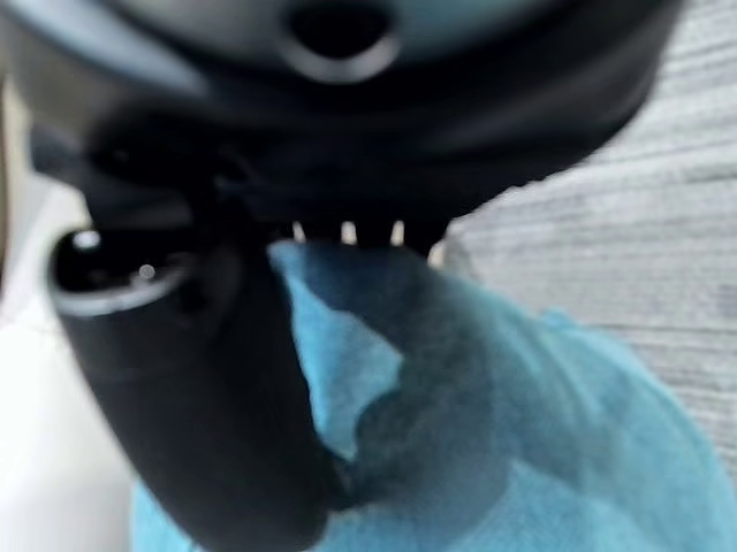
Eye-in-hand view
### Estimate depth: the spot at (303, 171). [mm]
I'd estimate 61 mm.

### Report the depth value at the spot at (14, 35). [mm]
About 44 mm from the camera.

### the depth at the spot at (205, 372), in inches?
Roughly 2.7 in from the viewpoint.

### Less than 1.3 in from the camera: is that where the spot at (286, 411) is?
No

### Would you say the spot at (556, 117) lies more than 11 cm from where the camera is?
No

